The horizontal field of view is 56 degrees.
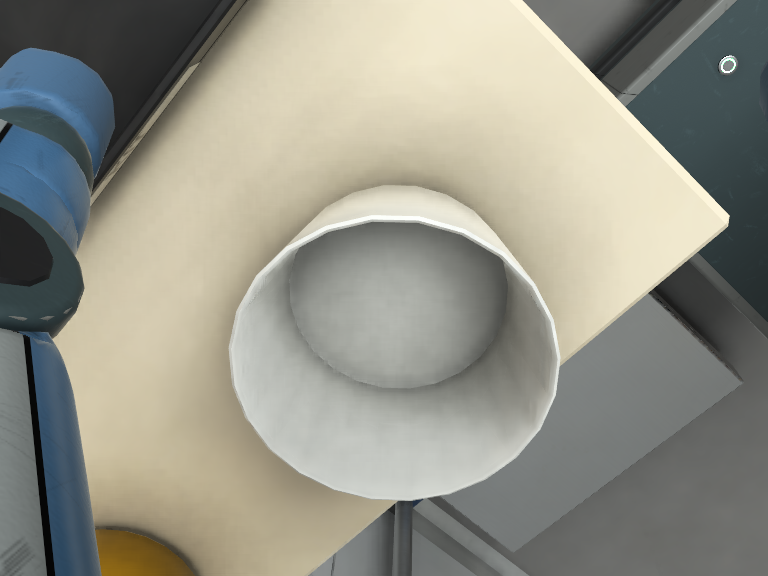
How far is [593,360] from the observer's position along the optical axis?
46.00 inches

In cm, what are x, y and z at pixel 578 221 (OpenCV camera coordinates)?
(7.2, -2.4, 26.8)

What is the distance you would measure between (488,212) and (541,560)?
1.35 metres

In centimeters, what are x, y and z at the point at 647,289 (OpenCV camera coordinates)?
(10.1, 0.1, 27.8)

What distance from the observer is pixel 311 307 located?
0.28m

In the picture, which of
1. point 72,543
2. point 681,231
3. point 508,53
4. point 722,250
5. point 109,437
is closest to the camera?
point 72,543

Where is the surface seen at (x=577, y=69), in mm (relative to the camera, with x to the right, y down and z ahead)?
(65, -74, 246)

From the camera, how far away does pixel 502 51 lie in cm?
24.4

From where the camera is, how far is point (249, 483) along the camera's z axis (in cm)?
32.6

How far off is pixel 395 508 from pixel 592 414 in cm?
38.3

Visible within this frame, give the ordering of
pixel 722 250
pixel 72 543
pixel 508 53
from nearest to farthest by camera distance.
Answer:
pixel 72 543 < pixel 508 53 < pixel 722 250

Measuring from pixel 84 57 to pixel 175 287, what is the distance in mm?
90

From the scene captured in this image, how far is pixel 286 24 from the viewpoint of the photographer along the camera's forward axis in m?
0.24

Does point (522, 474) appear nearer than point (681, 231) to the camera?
No

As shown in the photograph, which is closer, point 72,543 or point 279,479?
point 72,543

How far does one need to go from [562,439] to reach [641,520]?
0.32 m

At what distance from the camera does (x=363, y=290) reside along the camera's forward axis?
0.28 metres

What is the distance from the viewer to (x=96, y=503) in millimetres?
335

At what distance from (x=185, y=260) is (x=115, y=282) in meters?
0.03

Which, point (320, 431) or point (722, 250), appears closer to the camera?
point (320, 431)

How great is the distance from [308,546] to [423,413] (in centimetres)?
10.6

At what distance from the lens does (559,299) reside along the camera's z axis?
281 millimetres

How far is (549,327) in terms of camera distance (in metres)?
0.22
